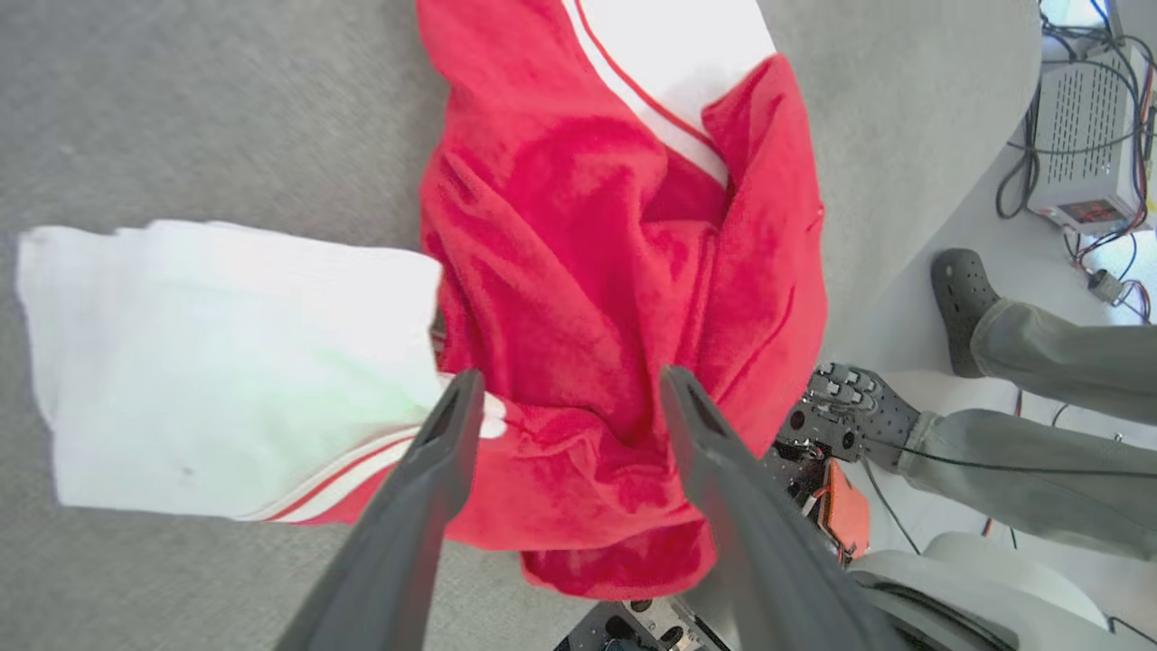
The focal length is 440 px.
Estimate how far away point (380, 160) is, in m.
0.16
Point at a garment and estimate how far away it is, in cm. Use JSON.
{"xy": [625, 211], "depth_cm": 15.5}
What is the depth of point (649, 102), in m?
0.20
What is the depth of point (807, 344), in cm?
17.6
